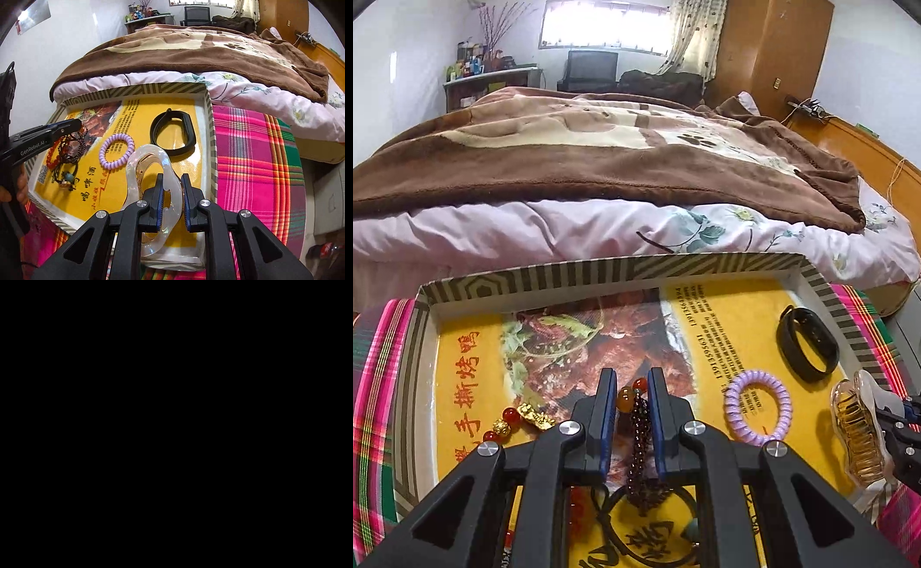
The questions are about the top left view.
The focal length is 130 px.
So how far away from us is the turquoise bead @ (x=69, y=176) in this picture? -> approx. 141 mm
So how far away from us is the point at (x=246, y=182) in this picture? -> approx. 132 mm
So how far away from us is the black wristband @ (x=173, y=134) in this picture? -> approx. 177 mm
So how far away from us is the point at (x=63, y=106) in this picture? -> approx. 234 mm
So how far away from us is the point at (x=113, y=208) in this picture? -> approx. 128 mm
So how far away from us is the point at (x=265, y=198) in this picture? -> approx. 116 mm
Of the point at (x=209, y=105) and the point at (x=67, y=106), which one is farther from the camera? -> the point at (x=67, y=106)
